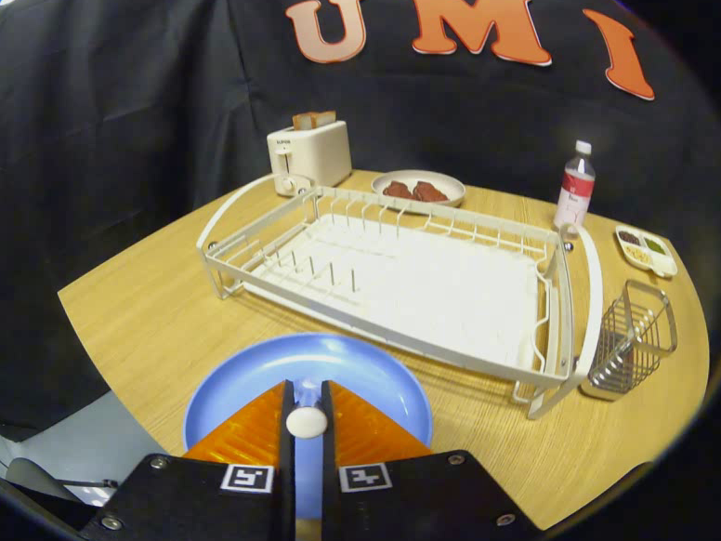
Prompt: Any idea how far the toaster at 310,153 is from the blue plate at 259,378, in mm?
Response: Looks like 476 mm.

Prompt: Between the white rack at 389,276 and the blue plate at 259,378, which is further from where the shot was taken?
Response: It's the white rack.

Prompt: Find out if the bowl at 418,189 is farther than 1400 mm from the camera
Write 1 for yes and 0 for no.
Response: 0

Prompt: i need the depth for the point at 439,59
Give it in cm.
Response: Approximately 54.5 cm.

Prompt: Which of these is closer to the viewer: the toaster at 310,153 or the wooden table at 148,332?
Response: The wooden table, it seems.

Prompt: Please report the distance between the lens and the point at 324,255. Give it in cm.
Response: Maybe 41.0 cm.

